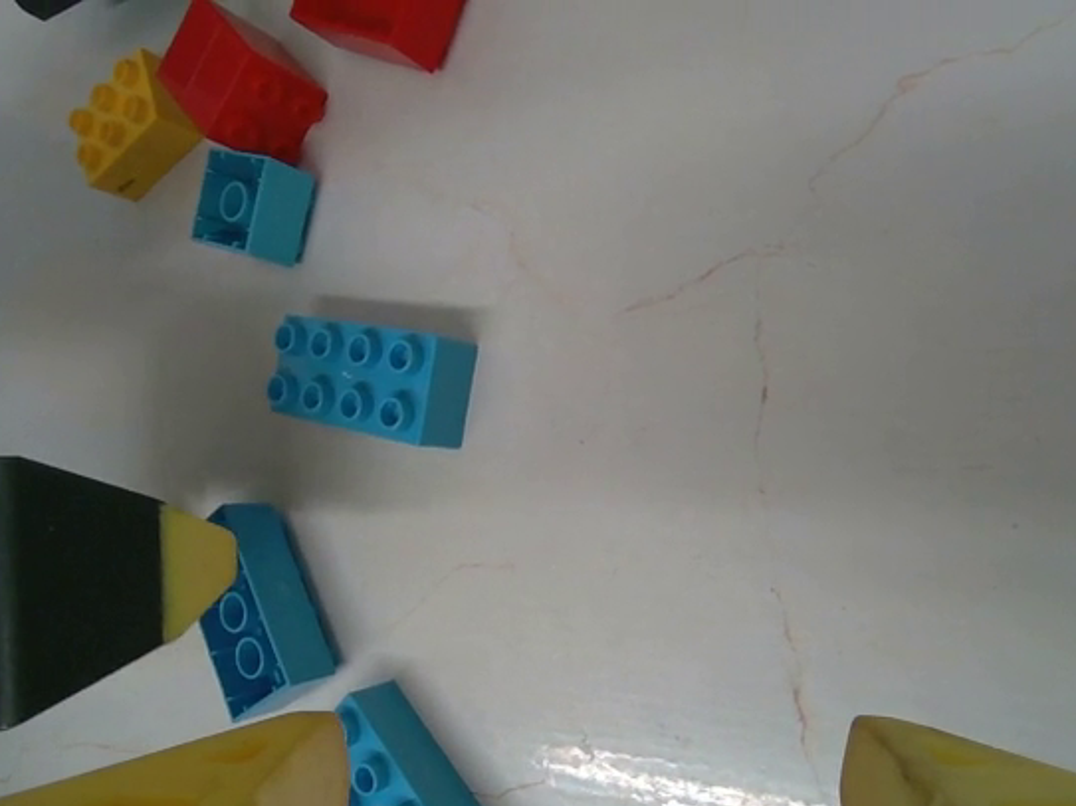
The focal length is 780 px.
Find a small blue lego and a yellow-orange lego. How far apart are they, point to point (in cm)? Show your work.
Small blue lego: pixel (256, 202), depth ≈ 24.6 cm
Yellow-orange lego: pixel (137, 133), depth ≈ 28.6 cm
Difference in the image plane ≈ 7.3 cm
Depth difference = 28.6 − 24.6 = 4.0 cm
Distance = √(difference in the image plane² + depth difference²) = √(7.3² + 4.0²) = 8.3 cm
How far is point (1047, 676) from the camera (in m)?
0.158
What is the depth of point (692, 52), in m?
0.199
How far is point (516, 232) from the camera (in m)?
0.225
